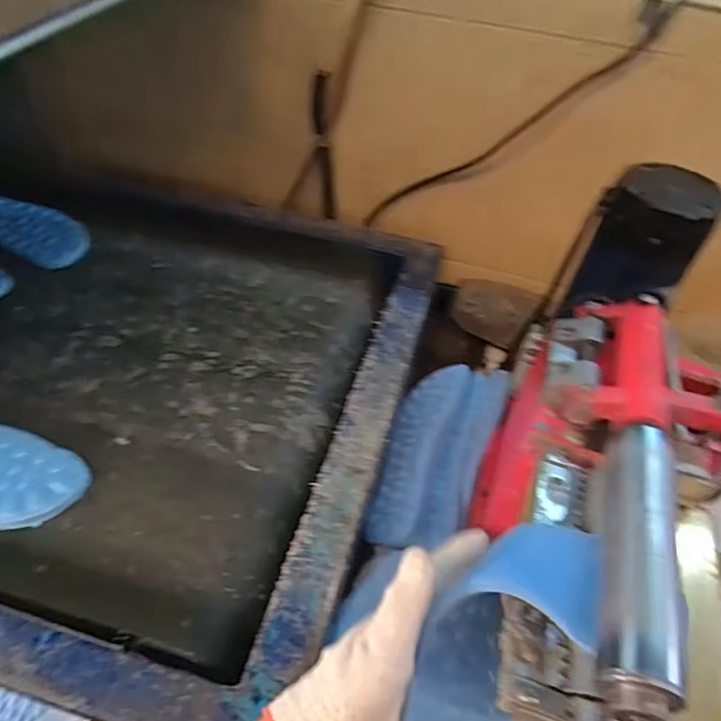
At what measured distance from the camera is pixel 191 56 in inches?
25.06

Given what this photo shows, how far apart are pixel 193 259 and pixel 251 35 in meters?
0.249

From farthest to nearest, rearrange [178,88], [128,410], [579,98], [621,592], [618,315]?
[178,88]
[579,98]
[128,410]
[618,315]
[621,592]

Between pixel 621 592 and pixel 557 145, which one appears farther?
pixel 557 145

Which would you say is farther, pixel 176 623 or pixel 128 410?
pixel 128 410

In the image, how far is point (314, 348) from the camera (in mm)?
579

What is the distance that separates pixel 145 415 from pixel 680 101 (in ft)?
1.974

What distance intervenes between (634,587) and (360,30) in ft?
1.864

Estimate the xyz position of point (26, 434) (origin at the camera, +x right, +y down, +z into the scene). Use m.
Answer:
(-0.302, 0.070, 0.475)

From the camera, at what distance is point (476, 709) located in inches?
12.24

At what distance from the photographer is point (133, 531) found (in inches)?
16.53

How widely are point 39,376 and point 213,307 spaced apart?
189mm

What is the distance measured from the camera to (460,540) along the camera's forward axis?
341 mm

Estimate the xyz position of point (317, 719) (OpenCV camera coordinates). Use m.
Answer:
(-0.023, 0.189, 0.259)

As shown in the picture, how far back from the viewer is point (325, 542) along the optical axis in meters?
0.412

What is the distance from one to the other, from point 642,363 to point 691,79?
33.1cm

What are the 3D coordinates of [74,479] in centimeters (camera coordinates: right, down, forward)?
(-24.5, 10.4, 44.6)

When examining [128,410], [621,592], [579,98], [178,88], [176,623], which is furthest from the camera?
[178,88]

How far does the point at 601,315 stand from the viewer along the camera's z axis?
0.431m

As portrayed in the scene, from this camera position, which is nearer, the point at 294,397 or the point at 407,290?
the point at 294,397

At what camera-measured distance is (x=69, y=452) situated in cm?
46.5

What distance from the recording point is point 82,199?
70.0 cm

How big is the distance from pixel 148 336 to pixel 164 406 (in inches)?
3.96
